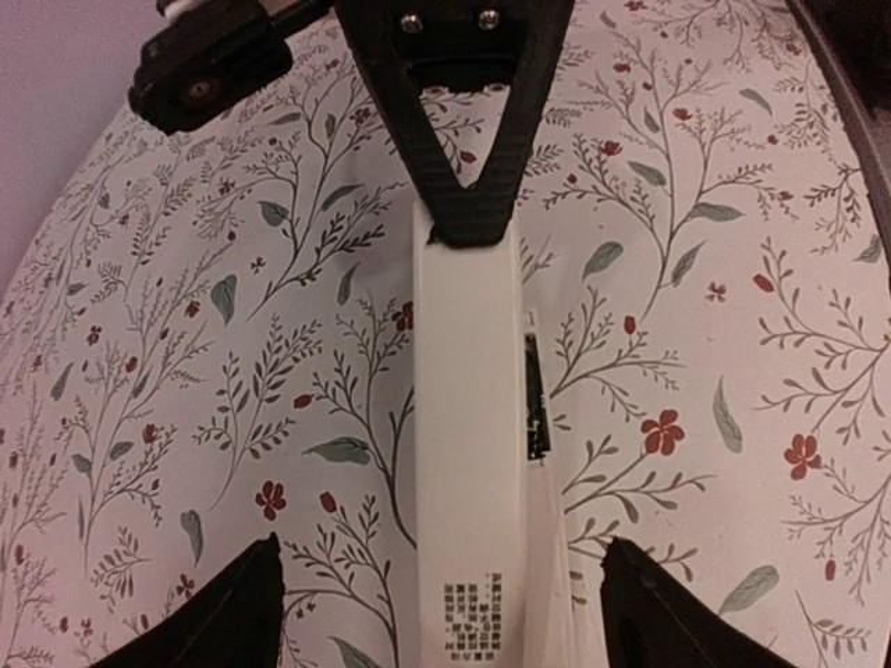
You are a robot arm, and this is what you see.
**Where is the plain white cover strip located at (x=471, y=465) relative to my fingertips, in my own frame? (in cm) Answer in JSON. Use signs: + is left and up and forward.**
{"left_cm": -0.7, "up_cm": 0.8, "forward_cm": 2.6}

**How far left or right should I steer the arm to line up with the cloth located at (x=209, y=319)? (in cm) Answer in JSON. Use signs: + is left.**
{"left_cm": 13.3}

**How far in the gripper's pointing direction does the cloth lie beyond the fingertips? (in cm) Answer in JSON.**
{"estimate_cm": 16.4}

